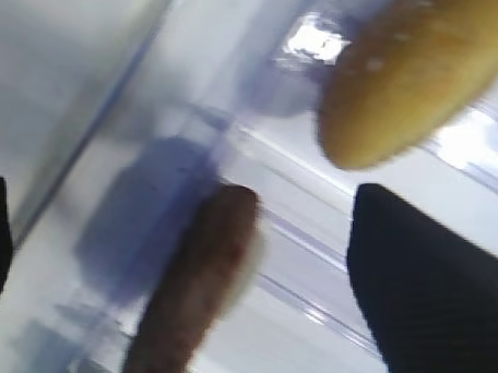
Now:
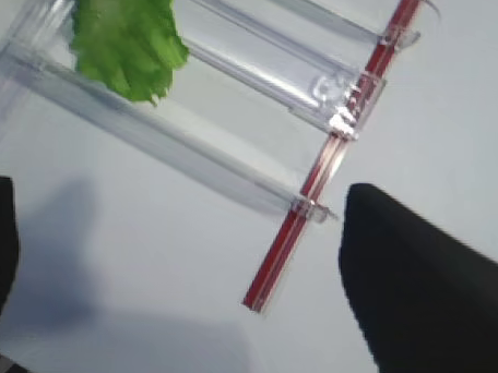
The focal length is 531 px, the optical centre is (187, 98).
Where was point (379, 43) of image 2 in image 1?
out of view
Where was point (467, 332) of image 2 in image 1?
on the gripper
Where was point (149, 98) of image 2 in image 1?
out of view
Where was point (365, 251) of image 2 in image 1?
on the gripper
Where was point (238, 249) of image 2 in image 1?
out of view
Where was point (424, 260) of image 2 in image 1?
on the gripper
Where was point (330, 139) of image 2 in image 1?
out of view
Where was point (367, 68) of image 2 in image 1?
out of view
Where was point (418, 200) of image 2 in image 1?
out of view
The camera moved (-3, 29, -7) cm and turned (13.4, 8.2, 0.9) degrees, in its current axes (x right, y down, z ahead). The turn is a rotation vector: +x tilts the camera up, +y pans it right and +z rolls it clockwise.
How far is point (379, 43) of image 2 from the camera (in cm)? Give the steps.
In image 1: out of view, so can't triangulate
Depth by eye: about 29.6 cm
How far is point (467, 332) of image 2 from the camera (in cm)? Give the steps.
In image 1: it moves with the camera, so can't triangulate
Depth by eye: about 7.3 cm
